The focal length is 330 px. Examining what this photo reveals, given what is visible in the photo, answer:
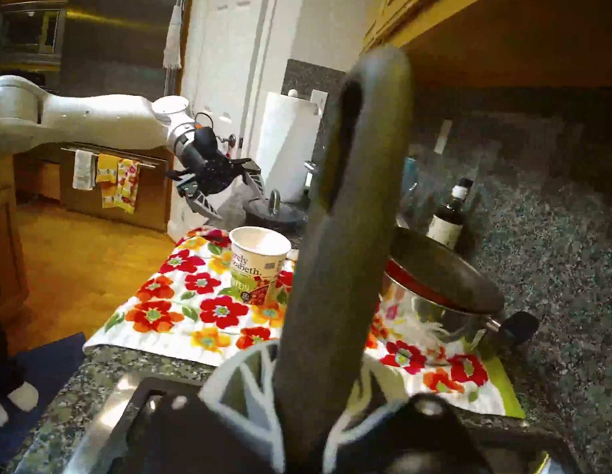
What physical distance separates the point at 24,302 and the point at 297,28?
189.4 cm

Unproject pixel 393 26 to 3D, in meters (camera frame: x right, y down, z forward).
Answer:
(0.217, -0.525, 0.762)

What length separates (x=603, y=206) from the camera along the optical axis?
1.320 ft

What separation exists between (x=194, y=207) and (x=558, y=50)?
0.583 metres

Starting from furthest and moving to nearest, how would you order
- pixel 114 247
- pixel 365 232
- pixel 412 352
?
pixel 114 247, pixel 412 352, pixel 365 232

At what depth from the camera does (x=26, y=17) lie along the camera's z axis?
188.5cm

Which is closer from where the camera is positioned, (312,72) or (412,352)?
(412,352)

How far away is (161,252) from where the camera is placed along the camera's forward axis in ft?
7.320

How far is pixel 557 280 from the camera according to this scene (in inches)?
18.35

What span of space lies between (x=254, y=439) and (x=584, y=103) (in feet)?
2.237

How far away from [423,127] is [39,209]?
2.874 m

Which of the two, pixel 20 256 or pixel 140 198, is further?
pixel 140 198

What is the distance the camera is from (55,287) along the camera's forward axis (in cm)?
162.3

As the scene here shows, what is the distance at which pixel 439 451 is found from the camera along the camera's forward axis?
6.0 centimetres

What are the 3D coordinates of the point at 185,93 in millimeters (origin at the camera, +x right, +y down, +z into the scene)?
(-799, -956, 2073)

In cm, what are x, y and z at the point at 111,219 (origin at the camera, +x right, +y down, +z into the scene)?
(-152.7, -15.0, 241.9)

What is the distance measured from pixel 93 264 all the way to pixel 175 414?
2263mm

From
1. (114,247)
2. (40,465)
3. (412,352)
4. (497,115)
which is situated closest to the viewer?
(40,465)

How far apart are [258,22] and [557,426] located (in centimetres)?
178.8

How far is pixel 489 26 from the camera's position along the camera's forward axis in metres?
0.401

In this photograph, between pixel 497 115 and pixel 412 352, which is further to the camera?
pixel 497 115

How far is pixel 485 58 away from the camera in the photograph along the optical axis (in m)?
0.560

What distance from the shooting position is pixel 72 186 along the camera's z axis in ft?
7.645
